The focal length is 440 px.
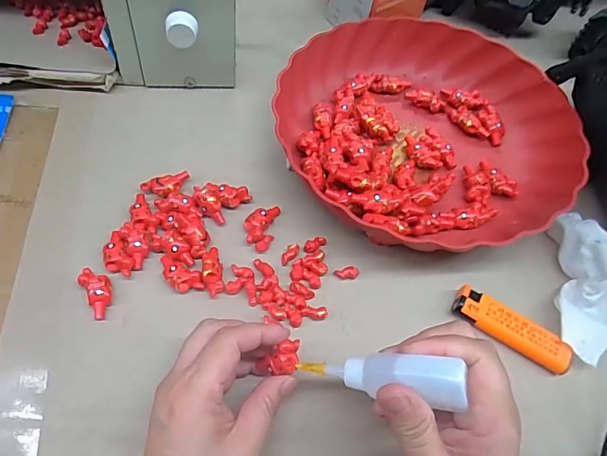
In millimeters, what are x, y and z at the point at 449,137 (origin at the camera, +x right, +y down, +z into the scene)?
(137, -85, 432)

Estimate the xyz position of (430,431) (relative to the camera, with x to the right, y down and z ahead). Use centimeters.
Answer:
(6.1, 9.9, 22.1)

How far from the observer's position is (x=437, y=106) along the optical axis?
432 mm

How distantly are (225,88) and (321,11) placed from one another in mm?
169

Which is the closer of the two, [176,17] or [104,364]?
[104,364]

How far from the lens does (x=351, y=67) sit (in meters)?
0.447

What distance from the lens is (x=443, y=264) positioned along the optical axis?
0.351 metres

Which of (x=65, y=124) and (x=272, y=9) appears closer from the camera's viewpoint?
(x=65, y=124)

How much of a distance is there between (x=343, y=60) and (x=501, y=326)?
27.8cm

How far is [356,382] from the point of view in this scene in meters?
0.241

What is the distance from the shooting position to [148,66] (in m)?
0.393

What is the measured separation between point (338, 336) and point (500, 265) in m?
0.143

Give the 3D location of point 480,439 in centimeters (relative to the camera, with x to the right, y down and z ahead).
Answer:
(8.3, 10.0, 21.7)

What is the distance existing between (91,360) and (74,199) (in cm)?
13.6

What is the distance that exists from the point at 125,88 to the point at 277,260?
0.229 m

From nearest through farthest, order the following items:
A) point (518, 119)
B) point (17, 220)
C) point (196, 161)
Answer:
point (17, 220) < point (196, 161) < point (518, 119)

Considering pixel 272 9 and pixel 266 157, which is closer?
pixel 266 157

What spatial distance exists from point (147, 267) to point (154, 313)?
3.8 cm

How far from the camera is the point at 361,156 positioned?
370 mm

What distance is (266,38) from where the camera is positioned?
48.4cm

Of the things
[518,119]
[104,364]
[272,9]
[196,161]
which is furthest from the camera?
[272,9]

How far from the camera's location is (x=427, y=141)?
1.320 feet

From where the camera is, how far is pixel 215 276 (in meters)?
0.310
